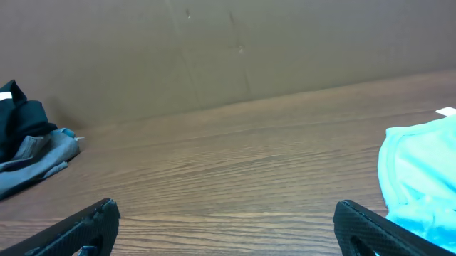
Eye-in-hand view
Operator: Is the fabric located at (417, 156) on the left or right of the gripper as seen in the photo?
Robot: right
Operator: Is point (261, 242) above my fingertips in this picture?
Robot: no
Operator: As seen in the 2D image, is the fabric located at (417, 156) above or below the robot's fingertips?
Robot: above
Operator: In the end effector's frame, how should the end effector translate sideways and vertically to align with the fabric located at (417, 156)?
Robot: right 26.2 centimeters and down 9.7 centimeters
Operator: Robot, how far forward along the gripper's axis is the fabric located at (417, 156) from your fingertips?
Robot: about 20.0 centimeters
